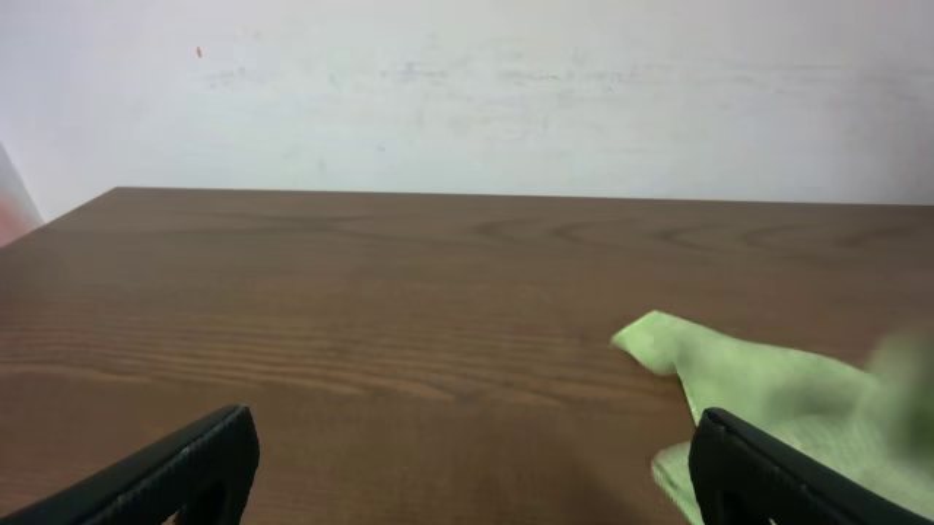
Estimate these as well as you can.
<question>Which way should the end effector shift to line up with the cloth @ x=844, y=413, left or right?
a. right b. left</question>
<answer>a. right</answer>
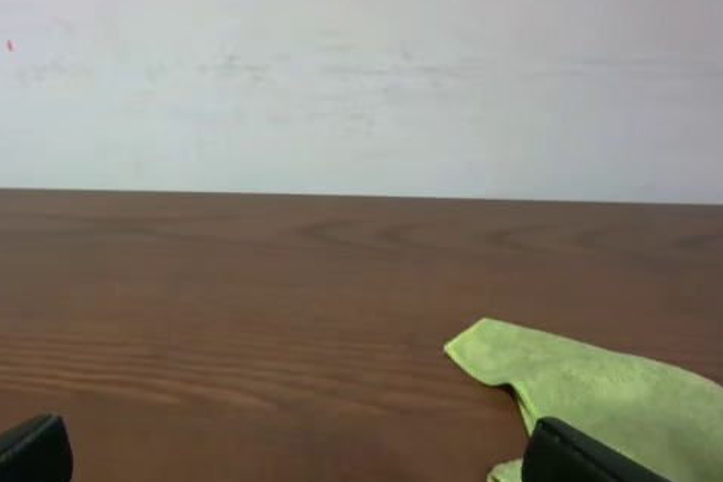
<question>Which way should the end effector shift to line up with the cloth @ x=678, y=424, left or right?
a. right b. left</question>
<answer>a. right</answer>
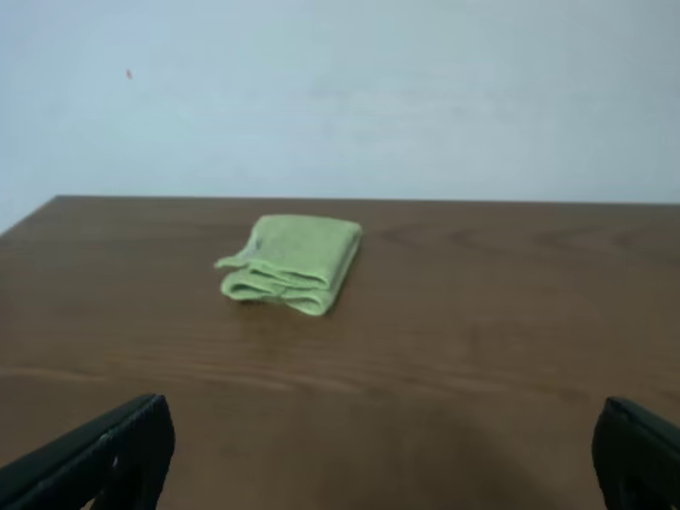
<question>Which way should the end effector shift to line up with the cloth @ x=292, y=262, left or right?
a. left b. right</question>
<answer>a. left</answer>
